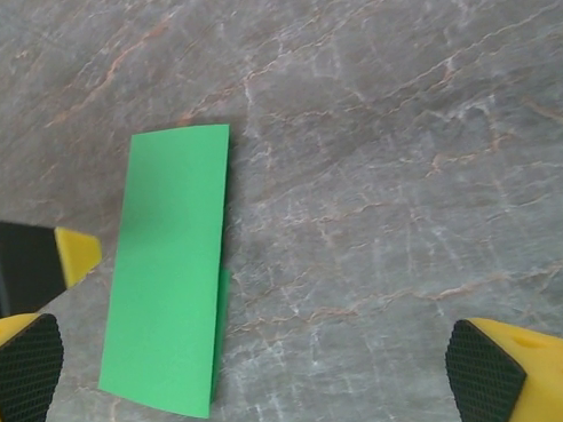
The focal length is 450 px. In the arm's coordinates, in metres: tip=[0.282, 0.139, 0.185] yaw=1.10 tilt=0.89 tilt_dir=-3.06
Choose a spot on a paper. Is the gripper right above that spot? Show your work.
Paper: at (169, 287)
Going straight down, the gripper lands at: (434, 308)
Error right in the picture ≈ -0.172 m
Error up in the picture ≈ 0.012 m
Picture right, in the arm's axes = (cos(yaw), sin(yaw)) = (cos(1.10), sin(1.10)) = (0.454, 0.891)
Picture up, in the arm's axes = (-sin(yaw), cos(yaw)) = (-0.891, 0.454)
Move = error right × picture right + error up × picture up = -0.172 × (0.454, 0.891) + 0.012 × (-0.891, 0.454) = (-0.089, -0.148) m
New position = tip + move = (0.282, 0.139) + (-0.089, -0.148) = (0.193, -0.009) m
Distance to move = √((-0.089)² + (-0.148)²) = 0.173 m
Lined up (within 0.02 m)? 0.173 ≥ 0.02, so no
